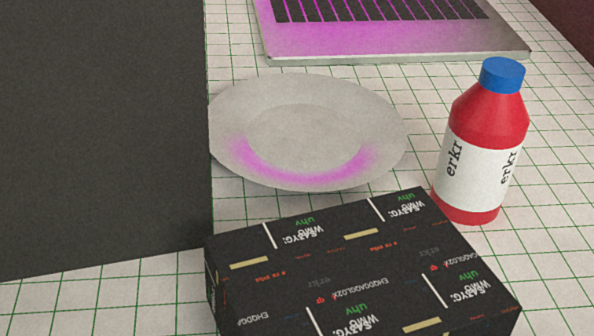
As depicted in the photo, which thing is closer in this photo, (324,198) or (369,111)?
(324,198)

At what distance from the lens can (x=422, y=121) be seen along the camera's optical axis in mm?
612

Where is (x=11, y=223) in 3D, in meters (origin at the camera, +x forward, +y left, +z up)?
(0.401, 0.181, -0.035)

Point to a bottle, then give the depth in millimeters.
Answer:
(482, 144), 451 millimeters

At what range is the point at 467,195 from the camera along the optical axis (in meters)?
0.481

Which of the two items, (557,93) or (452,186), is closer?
(452,186)

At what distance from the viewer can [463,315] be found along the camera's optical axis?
1.162ft

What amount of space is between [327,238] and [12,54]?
0.208 m

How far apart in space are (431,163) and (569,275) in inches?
5.95

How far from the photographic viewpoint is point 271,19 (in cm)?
74.1

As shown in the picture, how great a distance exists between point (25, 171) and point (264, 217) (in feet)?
0.597

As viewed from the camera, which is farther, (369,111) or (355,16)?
(355,16)

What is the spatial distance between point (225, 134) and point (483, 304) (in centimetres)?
28.1

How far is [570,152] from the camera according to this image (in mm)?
584

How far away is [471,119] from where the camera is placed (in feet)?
1.474

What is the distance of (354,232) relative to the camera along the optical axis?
401 mm

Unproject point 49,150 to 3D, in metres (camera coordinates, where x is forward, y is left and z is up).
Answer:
(0.377, 0.147, 0.011)

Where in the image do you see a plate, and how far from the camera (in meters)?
[305,132], 0.580 meters

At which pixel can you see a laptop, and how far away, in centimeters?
[379, 25], 74.3 centimeters

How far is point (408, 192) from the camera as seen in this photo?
0.435 meters
